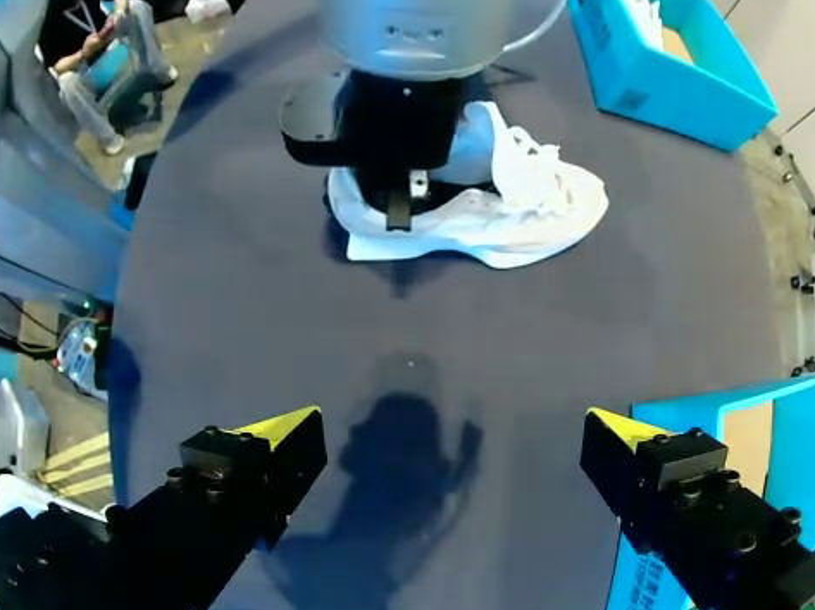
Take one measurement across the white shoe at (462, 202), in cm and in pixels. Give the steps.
Real size ≈ 23.0 cm
Edges: (347, 255), (559, 159)
Apparent size = √((559 - 347)² + (255 - 159)²) = 233 px
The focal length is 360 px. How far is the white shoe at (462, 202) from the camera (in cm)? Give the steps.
Depth = focal length · real size / apparent size = 360 · 23.0 / 233 = 35.5 cm
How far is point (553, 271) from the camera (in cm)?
39.1
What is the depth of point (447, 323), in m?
0.363
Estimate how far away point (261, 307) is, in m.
0.344
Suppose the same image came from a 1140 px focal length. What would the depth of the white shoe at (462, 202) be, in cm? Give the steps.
Depth = focal length · real size / apparent size = 1140 · 23.0 / 233 = 112.5 cm
